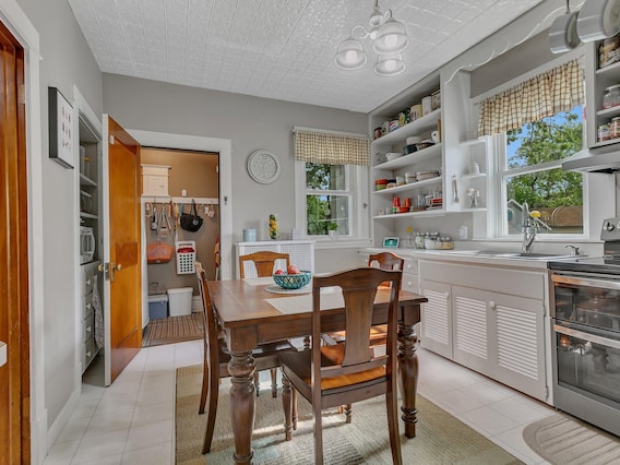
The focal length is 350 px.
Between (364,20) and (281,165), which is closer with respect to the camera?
(364,20)

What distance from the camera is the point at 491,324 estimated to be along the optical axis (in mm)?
2466

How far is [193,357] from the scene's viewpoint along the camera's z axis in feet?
10.4

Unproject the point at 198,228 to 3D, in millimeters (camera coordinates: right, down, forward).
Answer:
(-1649, -55, 5191)

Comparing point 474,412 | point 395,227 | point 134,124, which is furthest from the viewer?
point 395,227

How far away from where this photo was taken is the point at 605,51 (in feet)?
6.82

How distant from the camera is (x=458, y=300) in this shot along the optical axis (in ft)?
9.04

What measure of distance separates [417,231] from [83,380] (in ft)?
11.5

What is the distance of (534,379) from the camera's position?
2182 millimetres

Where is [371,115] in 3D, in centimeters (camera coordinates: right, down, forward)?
(78, -149, 442)

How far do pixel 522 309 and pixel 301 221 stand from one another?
2.48 metres

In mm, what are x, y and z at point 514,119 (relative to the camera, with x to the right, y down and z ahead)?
(1708, -941, 2889)

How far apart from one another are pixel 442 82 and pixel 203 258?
12.9 feet

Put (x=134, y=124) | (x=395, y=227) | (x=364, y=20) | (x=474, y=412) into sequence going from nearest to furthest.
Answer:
(x=474, y=412)
(x=364, y=20)
(x=134, y=124)
(x=395, y=227)

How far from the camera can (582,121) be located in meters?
2.55

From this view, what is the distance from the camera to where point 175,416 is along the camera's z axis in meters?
2.14

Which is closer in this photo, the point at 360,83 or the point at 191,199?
the point at 360,83

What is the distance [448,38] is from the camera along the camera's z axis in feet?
9.19

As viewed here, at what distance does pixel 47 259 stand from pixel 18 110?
2.44 feet

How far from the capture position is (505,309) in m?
2.37

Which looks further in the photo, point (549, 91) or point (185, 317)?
point (185, 317)

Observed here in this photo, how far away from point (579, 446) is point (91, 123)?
3.83 metres

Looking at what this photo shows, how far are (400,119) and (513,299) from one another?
7.99ft
